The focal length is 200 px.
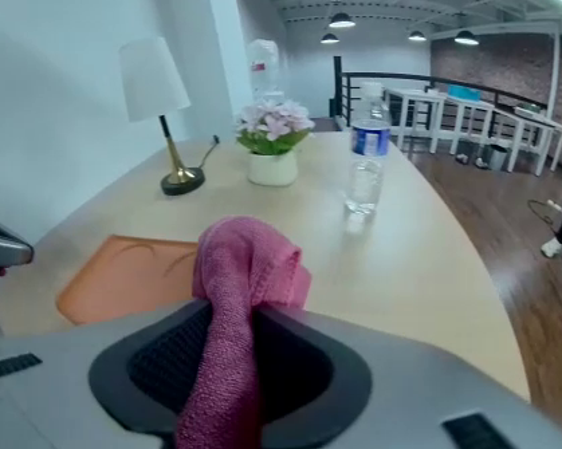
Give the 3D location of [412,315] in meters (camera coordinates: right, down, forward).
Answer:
(0.169, 0.116, 0.237)

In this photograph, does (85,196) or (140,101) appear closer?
(140,101)

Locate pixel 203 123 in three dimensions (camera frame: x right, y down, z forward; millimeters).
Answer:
(-475, -637, 1105)

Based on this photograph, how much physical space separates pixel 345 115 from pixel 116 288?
416.0cm

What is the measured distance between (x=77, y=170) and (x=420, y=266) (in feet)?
2.947

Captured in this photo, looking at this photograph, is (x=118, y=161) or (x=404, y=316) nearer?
(x=404, y=316)

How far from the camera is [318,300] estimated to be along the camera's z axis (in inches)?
10.39

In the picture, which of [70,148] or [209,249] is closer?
[209,249]

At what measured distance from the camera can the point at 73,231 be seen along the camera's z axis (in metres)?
0.364

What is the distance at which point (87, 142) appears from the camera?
1.459ft

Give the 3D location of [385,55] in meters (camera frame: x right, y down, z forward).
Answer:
(2.965, -4.215, 4.088)

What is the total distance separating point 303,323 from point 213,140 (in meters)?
0.911

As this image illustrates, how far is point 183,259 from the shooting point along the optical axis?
8.81 inches

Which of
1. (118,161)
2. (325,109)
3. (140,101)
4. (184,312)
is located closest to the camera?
(184,312)

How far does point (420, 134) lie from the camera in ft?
9.818

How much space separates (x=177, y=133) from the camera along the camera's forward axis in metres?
0.926

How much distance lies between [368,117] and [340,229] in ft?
0.632

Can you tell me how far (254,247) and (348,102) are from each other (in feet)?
11.953

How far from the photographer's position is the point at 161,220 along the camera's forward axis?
15.74 inches

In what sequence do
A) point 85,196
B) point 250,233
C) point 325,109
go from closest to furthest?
1. point 250,233
2. point 85,196
3. point 325,109

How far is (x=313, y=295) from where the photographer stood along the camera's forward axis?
10.62 inches

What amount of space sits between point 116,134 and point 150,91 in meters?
0.426

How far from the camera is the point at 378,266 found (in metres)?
0.300
